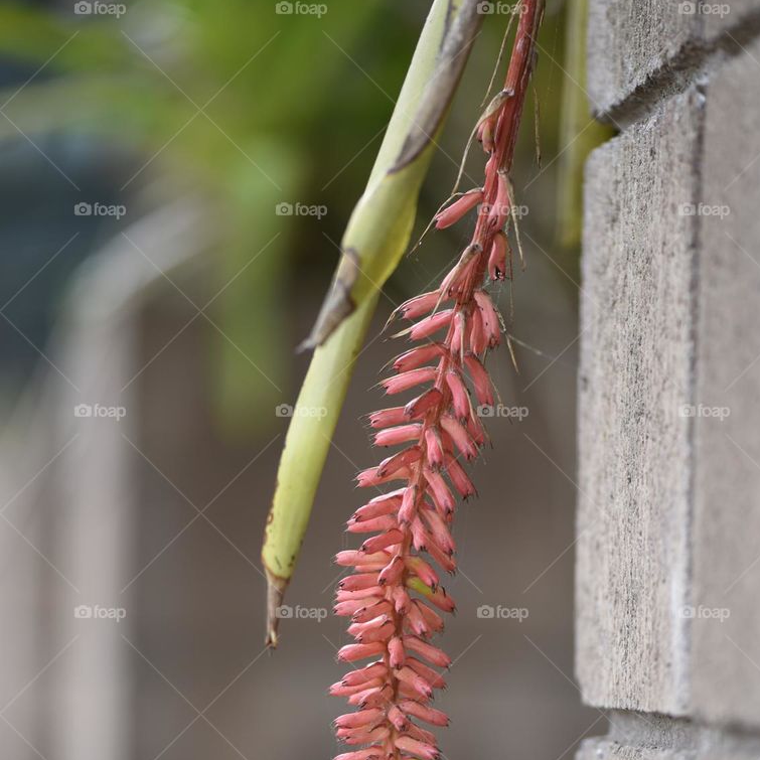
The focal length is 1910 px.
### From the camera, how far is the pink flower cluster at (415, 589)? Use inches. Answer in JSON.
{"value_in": 22.8}

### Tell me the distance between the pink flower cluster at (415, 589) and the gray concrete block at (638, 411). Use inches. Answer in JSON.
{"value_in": 4.2}

